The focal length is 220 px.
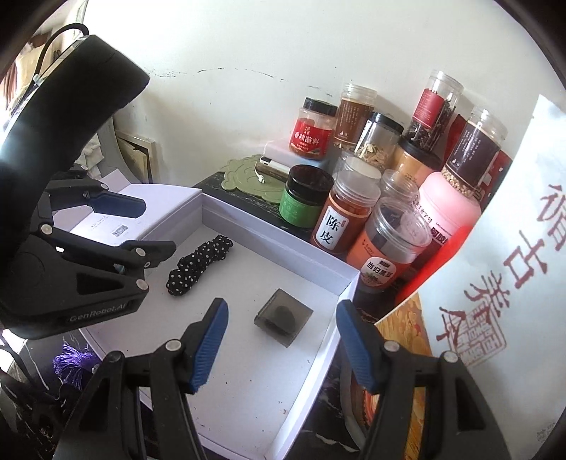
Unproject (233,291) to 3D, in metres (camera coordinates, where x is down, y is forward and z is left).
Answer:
(0.056, 0.248, 0.057)

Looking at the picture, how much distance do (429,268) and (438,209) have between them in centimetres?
7.8

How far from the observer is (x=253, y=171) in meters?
0.431

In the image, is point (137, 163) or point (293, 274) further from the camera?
point (137, 163)

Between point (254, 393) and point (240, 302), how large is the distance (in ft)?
0.345

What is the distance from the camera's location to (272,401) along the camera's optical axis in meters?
0.173

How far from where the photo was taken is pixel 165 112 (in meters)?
0.541

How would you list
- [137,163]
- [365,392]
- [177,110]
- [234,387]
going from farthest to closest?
[137,163], [177,110], [234,387], [365,392]

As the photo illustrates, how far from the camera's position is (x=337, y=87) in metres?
0.317

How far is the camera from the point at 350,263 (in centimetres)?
29.3

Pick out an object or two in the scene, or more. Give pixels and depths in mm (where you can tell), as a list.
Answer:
- printed bag [495,247]
- open white box [265,235]: 268 mm
- small smoky-grey plastic case [283,314]: 209 mm

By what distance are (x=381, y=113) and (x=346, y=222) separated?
23.7 centimetres

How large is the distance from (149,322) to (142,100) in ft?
2.638

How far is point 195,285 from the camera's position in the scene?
24.1 centimetres

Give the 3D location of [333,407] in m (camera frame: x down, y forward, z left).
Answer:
(0.175, 0.180, -0.056)

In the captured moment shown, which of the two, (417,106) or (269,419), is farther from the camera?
(417,106)

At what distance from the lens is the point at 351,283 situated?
9.49 inches

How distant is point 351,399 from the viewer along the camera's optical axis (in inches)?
6.69
